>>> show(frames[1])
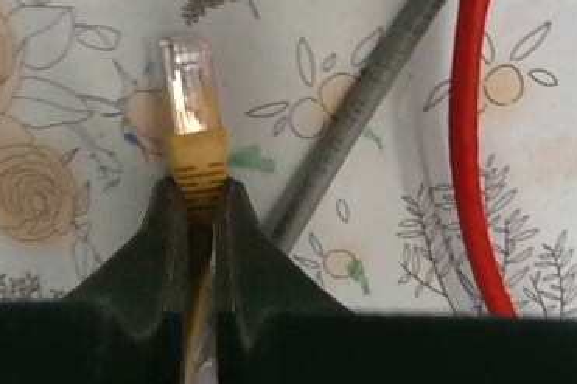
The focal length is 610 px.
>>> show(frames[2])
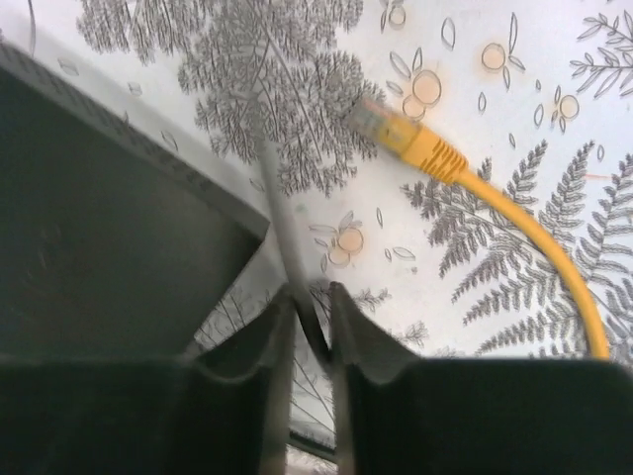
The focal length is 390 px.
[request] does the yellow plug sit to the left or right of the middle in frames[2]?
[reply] right
